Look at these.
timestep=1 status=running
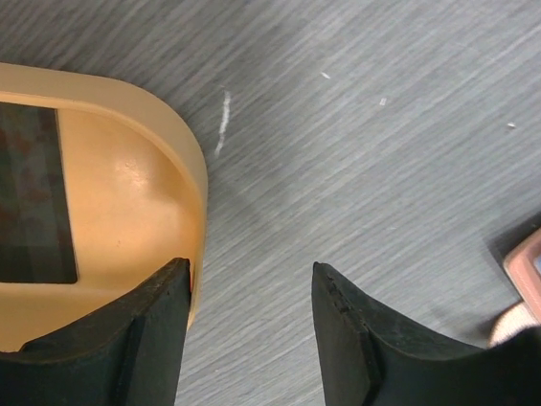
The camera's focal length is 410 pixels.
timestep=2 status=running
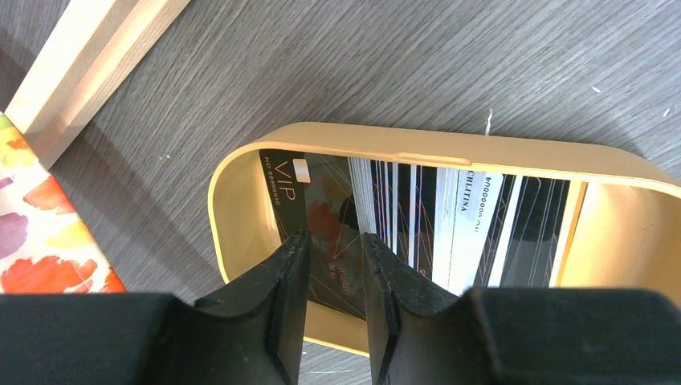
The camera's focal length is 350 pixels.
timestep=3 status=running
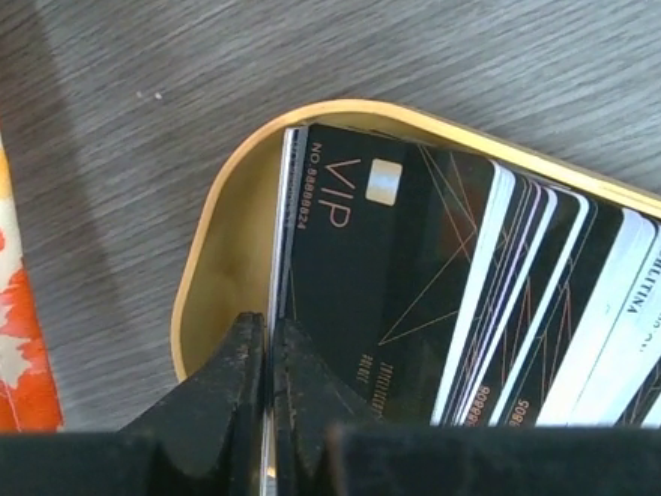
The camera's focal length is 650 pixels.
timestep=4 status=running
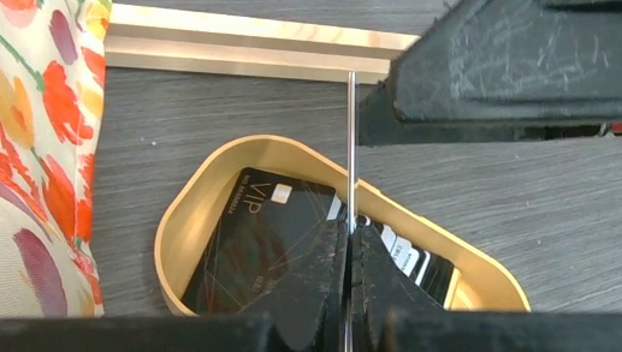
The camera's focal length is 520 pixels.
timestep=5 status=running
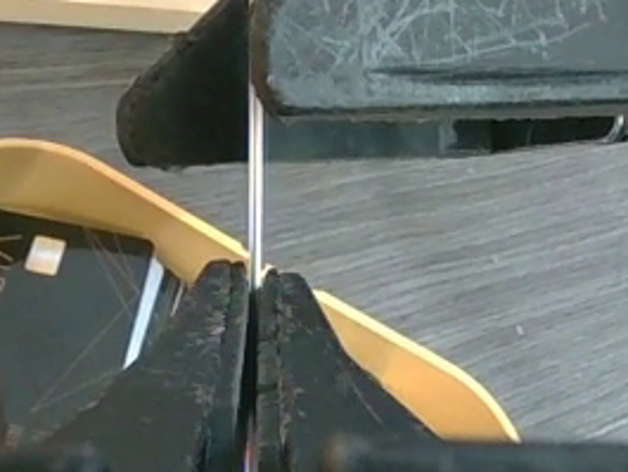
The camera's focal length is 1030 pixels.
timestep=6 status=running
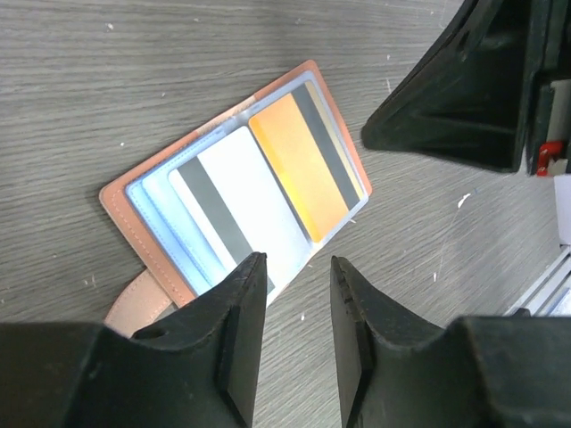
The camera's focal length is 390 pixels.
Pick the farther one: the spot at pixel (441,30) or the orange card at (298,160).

the spot at pixel (441,30)

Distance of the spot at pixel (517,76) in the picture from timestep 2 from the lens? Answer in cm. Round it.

roughly 13 cm

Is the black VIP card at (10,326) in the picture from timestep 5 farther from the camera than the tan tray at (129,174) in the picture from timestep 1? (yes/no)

yes

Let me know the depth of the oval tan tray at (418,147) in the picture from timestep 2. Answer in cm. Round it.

roughly 13 cm

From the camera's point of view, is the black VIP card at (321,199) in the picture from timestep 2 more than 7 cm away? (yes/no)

yes

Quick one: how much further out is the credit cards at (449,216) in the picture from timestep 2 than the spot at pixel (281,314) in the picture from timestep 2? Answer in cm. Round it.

roughly 7 cm

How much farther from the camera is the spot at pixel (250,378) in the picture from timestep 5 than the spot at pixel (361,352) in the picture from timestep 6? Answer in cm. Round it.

4 cm

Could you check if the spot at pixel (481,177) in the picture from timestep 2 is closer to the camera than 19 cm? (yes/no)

yes

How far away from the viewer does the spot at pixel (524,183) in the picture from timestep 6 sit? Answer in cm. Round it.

roughly 48 cm

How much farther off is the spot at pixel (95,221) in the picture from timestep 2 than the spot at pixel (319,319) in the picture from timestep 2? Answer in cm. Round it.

roughly 8 cm

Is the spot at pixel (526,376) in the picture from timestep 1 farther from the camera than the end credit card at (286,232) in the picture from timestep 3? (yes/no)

no

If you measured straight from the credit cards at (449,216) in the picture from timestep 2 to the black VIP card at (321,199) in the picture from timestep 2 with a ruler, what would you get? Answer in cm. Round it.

roughly 6 cm

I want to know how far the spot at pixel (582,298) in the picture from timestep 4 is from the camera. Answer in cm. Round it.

roughly 32 cm

